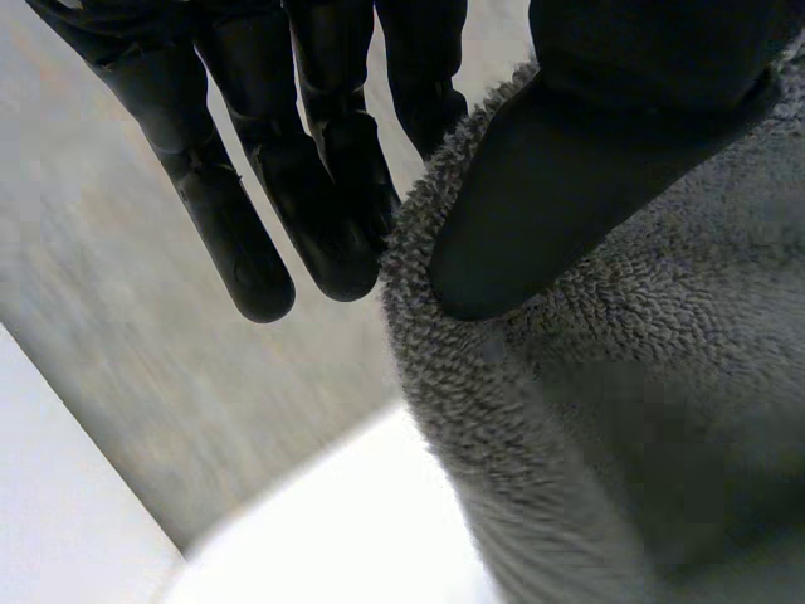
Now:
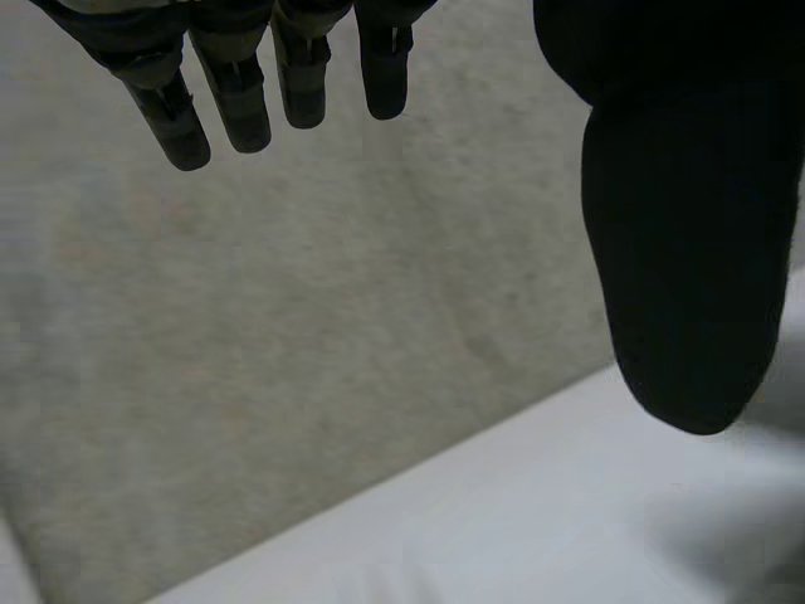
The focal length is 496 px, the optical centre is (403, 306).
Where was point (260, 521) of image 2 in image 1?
[323, 430]
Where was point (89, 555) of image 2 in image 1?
[183, 477]
